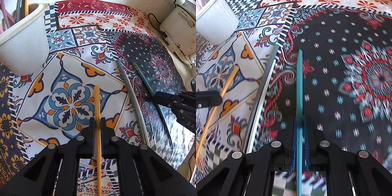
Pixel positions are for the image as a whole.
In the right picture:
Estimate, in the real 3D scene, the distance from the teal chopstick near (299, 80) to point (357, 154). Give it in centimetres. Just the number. 9.8
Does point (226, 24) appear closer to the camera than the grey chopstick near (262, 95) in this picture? no
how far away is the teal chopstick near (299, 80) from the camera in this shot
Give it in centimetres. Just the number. 13.9
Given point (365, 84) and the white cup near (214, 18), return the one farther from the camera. white cup near (214, 18)
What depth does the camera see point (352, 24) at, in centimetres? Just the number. 14.6
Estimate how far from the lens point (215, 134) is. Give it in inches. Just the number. 6.2
